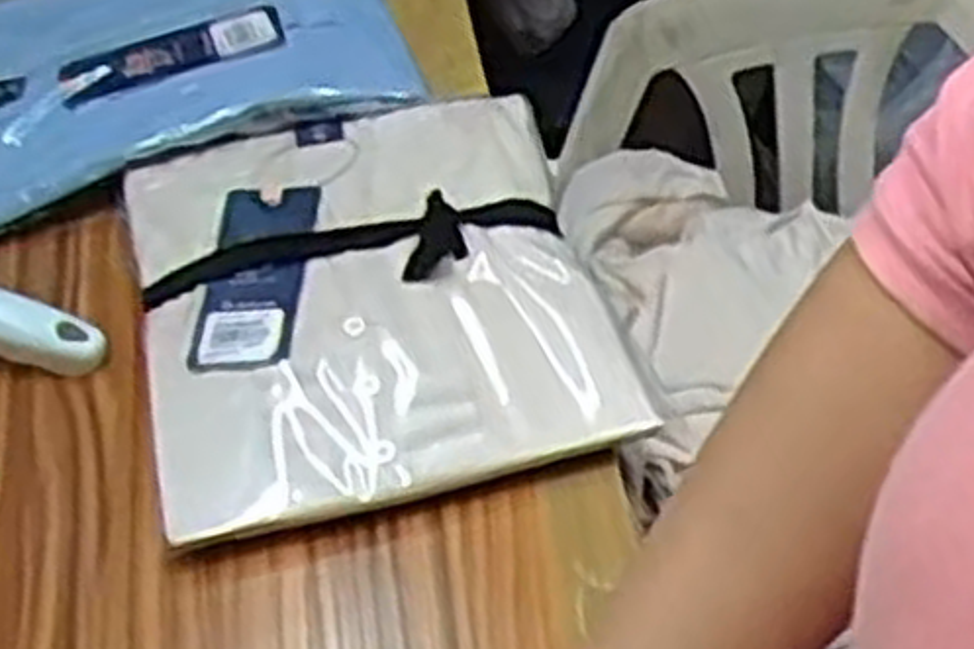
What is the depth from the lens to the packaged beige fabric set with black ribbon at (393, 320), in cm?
66.6
